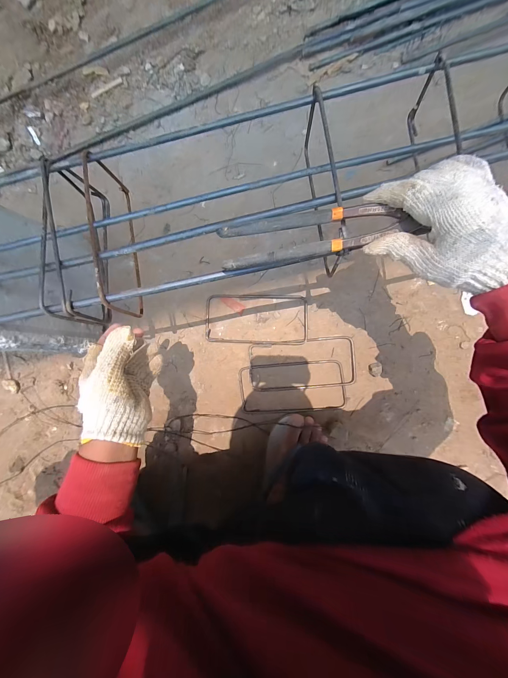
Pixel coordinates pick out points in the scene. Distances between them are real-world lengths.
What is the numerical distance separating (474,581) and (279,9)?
2.763ft

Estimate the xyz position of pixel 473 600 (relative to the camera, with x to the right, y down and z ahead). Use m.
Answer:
(0.105, 0.126, 0.127)

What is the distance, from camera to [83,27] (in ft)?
1.741

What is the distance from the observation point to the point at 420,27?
47.8 centimetres

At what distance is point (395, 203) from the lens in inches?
9.71

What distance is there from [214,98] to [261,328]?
18.07 inches

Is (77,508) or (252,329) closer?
(77,508)

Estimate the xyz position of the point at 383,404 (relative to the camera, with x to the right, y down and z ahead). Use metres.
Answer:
(0.235, 0.119, 0.479)

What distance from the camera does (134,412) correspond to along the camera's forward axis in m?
0.289

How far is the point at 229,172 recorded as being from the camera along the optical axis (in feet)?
1.672

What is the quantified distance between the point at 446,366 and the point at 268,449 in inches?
13.92

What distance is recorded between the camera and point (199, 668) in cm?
14.0

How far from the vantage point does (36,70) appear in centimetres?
54.0

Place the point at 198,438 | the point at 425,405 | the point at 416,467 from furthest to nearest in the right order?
the point at 198,438 > the point at 425,405 > the point at 416,467

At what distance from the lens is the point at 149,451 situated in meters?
0.553

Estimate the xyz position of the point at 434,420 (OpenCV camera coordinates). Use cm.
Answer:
(32.2, 14.6, 47.2)

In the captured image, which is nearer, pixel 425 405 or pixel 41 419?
pixel 425 405

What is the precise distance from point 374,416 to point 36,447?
2.340 feet

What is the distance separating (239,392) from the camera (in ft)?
1.708

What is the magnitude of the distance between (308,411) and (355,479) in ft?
1.026

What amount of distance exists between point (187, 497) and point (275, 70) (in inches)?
33.56

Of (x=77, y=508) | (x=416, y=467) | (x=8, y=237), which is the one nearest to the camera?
(x=416, y=467)

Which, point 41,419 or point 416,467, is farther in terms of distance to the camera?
point 41,419
